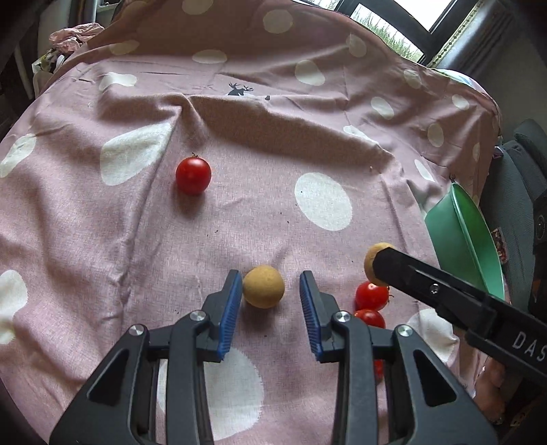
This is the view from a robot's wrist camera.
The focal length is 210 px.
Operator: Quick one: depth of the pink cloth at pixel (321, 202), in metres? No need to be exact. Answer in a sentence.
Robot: That's 0.20 m.
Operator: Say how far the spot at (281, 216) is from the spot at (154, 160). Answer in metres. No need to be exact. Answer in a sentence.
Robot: I get 0.11 m.
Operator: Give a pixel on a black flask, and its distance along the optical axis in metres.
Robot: There isn't a black flask in this view.
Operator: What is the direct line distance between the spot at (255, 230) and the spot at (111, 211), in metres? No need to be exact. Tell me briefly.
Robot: 0.11 m or so.
